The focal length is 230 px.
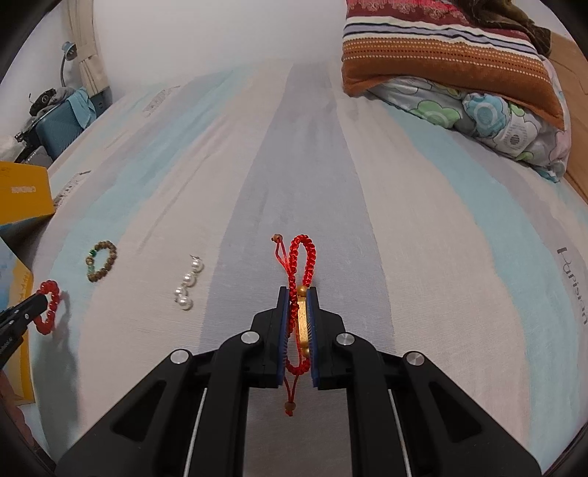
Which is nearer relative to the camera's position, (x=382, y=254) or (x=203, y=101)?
(x=382, y=254)

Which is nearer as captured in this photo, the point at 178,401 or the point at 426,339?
the point at 178,401

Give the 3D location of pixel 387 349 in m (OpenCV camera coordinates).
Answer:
(0.065, 0.082, 0.146)

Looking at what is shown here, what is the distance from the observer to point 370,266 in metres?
0.19

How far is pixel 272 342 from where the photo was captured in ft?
0.25

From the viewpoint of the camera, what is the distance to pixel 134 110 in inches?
24.58

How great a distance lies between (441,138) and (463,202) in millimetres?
255

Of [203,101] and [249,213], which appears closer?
[249,213]

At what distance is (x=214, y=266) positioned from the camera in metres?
0.19

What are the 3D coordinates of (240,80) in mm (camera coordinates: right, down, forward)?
(-218, -587, 666)

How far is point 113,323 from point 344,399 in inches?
8.36

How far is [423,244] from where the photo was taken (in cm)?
20.8

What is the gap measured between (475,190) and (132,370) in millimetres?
481

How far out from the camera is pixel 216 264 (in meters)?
0.20

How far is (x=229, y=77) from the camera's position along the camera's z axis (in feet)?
2.30

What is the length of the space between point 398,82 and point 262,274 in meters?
0.61

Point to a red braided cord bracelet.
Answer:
(303,257)

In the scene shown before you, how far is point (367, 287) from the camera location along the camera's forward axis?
0.589 feet
